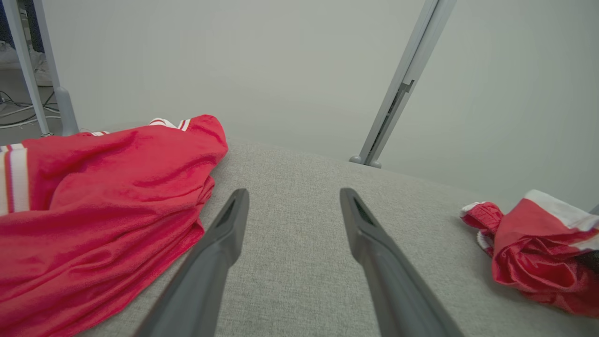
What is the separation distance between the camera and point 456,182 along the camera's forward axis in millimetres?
805

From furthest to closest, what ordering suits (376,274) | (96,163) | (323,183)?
(323,183), (96,163), (376,274)

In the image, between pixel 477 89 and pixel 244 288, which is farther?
pixel 477 89

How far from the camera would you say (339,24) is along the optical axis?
583mm

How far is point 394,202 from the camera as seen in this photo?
0.317m

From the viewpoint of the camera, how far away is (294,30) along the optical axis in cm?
59.3

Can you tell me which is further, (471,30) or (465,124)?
(465,124)

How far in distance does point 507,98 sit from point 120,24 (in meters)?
1.100

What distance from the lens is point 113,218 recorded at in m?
0.148

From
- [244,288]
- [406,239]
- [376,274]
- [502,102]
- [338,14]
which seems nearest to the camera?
[376,274]

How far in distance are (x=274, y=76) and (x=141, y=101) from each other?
421mm

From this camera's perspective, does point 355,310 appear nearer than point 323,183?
Yes

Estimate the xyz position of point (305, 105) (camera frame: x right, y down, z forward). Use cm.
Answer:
(2.3, -16.9, 69.1)

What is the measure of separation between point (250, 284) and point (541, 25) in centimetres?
88.7

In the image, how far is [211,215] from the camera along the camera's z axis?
22.0cm

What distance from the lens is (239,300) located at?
0.526ft

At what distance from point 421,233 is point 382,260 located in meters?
0.239

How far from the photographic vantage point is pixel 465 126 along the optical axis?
70.3 centimetres

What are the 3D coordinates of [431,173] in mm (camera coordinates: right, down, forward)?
(458, 40, 792)

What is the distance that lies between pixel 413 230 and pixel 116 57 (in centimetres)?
83.2

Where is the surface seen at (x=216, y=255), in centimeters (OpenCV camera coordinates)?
(-2.5, 2.9, 7.2)

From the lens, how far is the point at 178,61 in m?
0.639

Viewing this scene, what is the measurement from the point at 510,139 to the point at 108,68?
1.243 m
